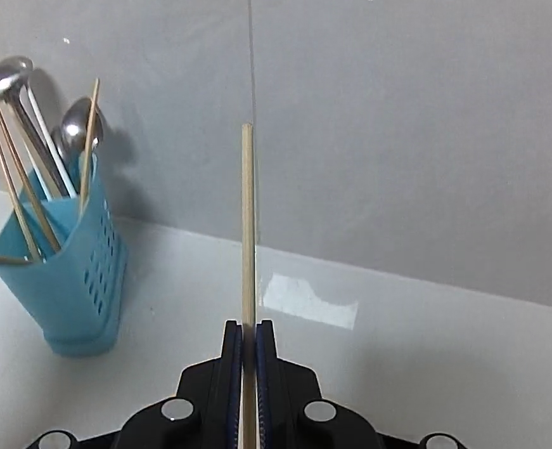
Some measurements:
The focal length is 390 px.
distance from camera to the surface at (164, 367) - 33.3cm
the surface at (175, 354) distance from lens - 34.3cm
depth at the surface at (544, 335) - 34.4cm
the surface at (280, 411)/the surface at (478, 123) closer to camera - The surface at (280, 411)
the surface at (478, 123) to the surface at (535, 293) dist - 22.1cm
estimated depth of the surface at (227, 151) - 37.2cm
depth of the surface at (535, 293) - 36.6cm
